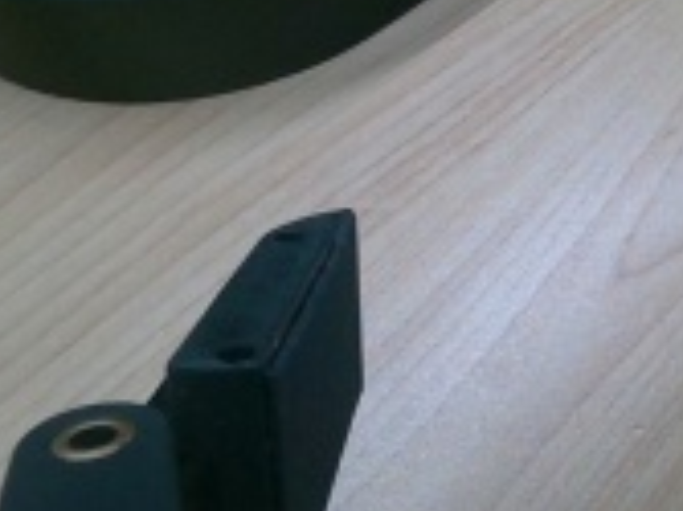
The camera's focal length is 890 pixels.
**I'm trying to tell which is farther from the camera, pixel (79, 222) or pixel (75, 500).**
Pixel (79, 222).

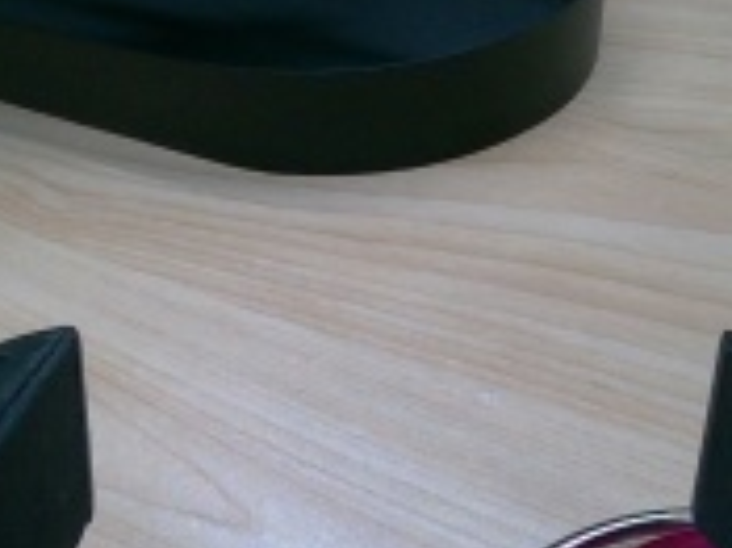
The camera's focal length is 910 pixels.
**I'm trying to tell which is farther from the camera, pixel (207, 399) or pixel (483, 110).**
Pixel (483, 110).

